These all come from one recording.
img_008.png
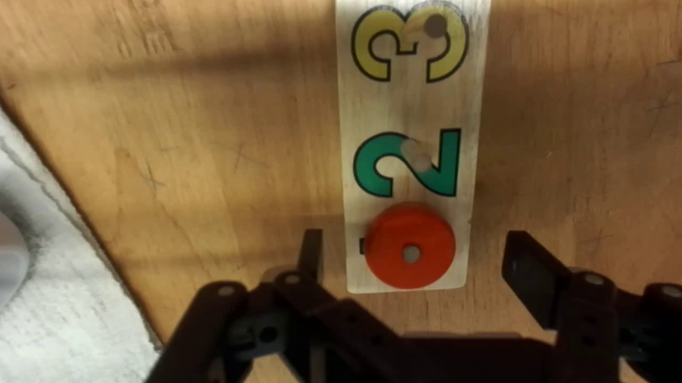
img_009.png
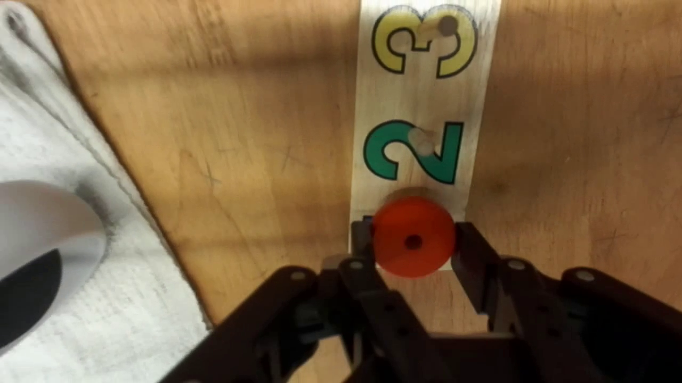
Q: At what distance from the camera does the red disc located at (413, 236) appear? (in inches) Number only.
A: 6.5
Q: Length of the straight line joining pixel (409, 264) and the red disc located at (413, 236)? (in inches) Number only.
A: 0.5
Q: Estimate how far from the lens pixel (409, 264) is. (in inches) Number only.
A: 6.5
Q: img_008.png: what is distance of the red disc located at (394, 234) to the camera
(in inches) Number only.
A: 6.3
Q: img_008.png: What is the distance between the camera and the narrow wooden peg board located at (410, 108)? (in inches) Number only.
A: 6.1
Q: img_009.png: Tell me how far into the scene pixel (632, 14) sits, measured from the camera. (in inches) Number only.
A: 6.3
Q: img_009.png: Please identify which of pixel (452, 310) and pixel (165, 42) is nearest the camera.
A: pixel (165, 42)
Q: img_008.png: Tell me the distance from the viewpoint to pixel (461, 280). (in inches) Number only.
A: 7.2
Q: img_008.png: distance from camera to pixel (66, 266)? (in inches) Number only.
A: 6.6
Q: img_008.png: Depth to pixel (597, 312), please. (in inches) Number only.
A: 3.7
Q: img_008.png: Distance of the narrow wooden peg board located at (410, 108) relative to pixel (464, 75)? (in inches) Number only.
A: 0.9
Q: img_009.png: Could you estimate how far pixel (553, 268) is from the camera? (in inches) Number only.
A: 8.0
